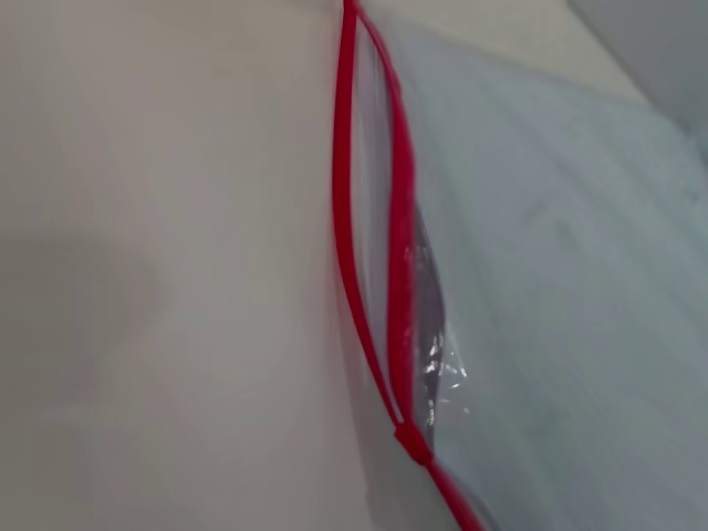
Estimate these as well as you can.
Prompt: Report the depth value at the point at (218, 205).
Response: 25.9 cm

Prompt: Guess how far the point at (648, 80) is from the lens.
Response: 42.8 cm

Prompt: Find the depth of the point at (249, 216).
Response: 26.2 cm

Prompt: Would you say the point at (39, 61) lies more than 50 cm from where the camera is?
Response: no

